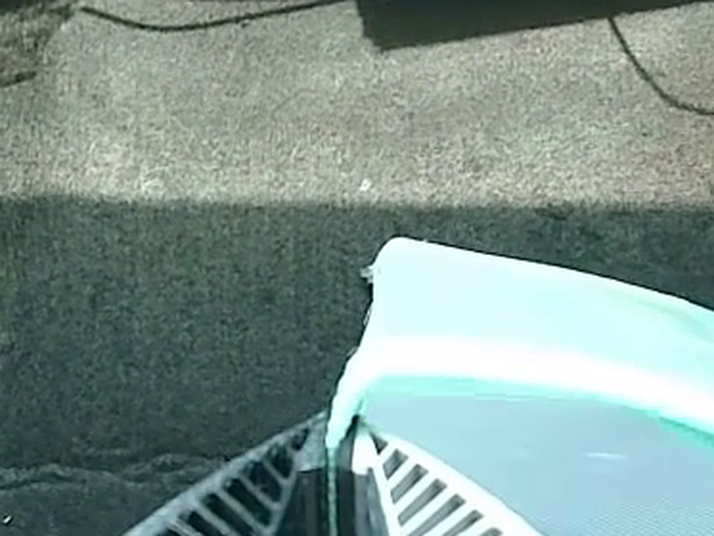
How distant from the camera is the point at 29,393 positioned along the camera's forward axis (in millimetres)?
316

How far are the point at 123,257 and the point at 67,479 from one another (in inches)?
3.19

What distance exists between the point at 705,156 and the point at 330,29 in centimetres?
15.0

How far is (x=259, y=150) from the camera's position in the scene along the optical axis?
13.06 inches

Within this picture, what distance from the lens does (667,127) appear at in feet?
1.030

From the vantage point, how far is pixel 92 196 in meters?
0.334

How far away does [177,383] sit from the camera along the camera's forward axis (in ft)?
1.008

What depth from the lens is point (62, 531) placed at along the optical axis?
298 mm

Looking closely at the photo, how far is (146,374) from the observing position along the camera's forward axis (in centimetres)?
31.0

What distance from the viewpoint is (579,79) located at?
325 millimetres

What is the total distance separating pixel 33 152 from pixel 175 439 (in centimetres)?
12.7

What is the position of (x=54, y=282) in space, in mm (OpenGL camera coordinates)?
(-110, -6, -326)

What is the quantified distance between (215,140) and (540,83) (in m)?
0.125

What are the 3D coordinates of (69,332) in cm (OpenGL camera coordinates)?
(-10.3, -2.3, -31.9)

